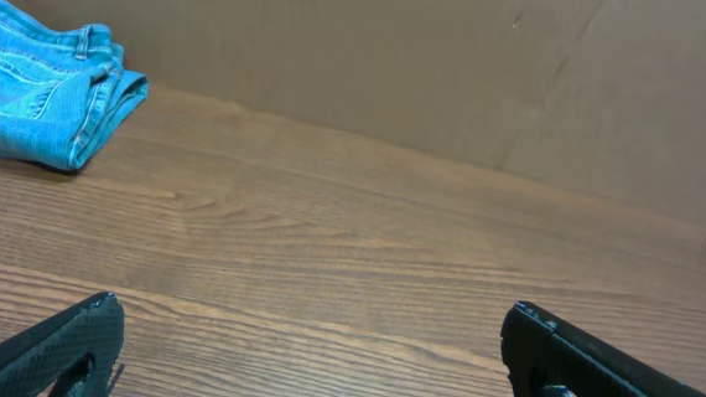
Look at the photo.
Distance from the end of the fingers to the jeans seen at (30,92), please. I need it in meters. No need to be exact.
Close to 0.42 metres.

